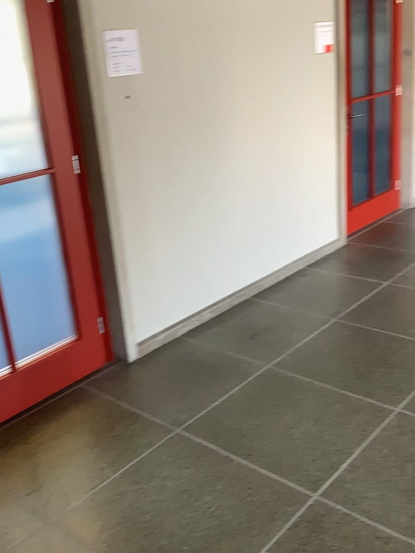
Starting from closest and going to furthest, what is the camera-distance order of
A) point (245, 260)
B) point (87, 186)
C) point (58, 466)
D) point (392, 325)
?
point (58, 466) < point (87, 186) < point (392, 325) < point (245, 260)

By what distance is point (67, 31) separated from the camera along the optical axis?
106 inches

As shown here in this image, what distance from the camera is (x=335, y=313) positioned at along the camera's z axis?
3.69 metres

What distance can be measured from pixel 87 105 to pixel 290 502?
195cm

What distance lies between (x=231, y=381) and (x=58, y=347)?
883 mm

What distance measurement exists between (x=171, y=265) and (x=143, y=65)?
1117 mm

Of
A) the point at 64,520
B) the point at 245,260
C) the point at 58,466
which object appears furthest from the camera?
the point at 245,260

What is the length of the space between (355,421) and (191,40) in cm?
215

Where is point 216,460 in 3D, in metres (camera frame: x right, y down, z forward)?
(0.04, 0.73, 2.45)

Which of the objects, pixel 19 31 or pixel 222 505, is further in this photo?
pixel 19 31

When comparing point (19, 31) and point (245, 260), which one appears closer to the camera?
point (19, 31)

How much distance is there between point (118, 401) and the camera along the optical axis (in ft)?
9.56

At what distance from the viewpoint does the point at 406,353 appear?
3152 millimetres

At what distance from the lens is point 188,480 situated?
7.70ft

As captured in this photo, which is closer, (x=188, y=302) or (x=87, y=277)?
(x=87, y=277)

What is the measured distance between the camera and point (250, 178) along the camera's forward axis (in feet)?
12.7

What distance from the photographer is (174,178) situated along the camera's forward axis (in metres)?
3.36

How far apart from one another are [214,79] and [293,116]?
0.86 m

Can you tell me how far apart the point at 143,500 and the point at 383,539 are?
0.84m

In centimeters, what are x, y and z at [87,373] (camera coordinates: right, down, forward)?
(-63, 50, 317)

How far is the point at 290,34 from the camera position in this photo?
3.92 m

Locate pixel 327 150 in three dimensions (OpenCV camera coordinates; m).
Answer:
(0.91, -0.96, 4.54)

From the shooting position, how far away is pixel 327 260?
459cm
